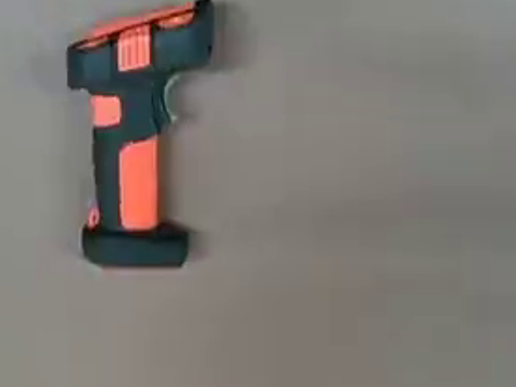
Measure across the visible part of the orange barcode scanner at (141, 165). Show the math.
True span ≈ 17.5 cm
Endpoints: (141, 15), (141, 266)
Apparent span = 266 - 15 = 251 px
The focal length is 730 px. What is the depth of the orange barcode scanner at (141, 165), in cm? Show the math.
Depth = focal length · true span / apparent span = 730 · 17.5 / 251 = 50.9 cm
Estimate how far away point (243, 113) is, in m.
0.520
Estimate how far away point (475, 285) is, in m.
0.560
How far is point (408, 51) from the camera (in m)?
0.504
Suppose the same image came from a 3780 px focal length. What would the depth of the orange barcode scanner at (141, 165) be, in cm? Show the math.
Depth = focal length · true span / apparent span = 3780 · 17.5 / 251 = 263.5 cm
